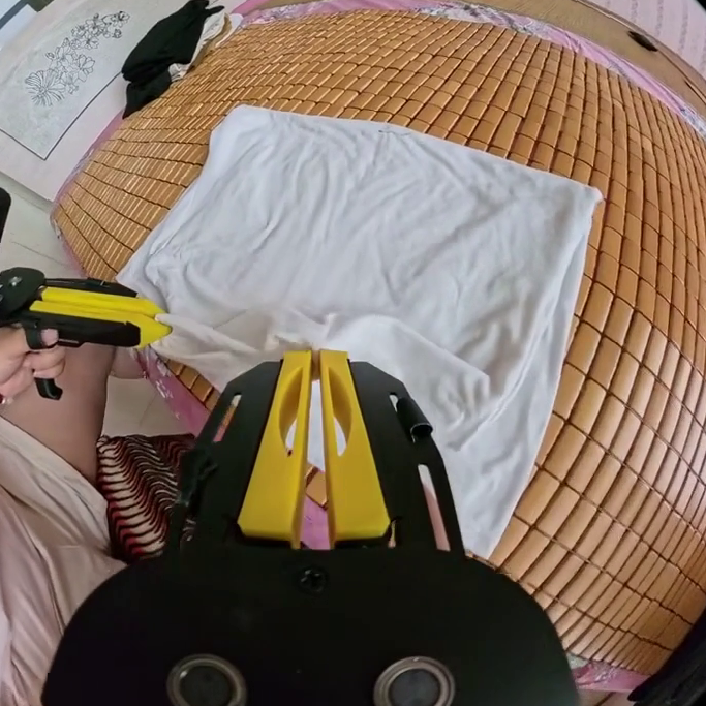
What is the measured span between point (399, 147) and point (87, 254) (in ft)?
1.908

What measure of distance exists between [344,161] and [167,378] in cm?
33.2

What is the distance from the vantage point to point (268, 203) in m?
0.296

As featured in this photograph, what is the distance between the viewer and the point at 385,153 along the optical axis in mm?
288

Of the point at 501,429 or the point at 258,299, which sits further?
the point at 258,299

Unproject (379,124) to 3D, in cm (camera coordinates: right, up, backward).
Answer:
(4.4, 28.2, -29.8)

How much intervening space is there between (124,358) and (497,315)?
0.618 metres

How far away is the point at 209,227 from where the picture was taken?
304 millimetres

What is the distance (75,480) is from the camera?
250 millimetres

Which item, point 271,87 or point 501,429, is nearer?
point 501,429

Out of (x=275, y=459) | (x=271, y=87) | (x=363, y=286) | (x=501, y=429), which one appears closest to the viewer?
(x=275, y=459)

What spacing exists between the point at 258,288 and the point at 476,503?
0.273m

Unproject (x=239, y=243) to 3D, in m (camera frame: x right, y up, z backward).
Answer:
(-0.124, 0.122, -0.292)

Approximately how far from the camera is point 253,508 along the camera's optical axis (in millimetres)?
59

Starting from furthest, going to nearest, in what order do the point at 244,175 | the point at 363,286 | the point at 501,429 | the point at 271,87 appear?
the point at 271,87 → the point at 244,175 → the point at 363,286 → the point at 501,429

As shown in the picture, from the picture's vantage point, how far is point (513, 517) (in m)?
0.199

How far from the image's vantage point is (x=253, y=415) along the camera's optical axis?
8.3 centimetres

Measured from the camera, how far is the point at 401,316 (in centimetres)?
24.3

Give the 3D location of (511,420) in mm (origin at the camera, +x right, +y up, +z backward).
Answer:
(124, -51, -209)

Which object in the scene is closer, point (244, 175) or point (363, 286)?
point (363, 286)

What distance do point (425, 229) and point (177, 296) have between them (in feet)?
0.912

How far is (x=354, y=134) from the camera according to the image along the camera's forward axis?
30.2 centimetres

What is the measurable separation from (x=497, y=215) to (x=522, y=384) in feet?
0.508
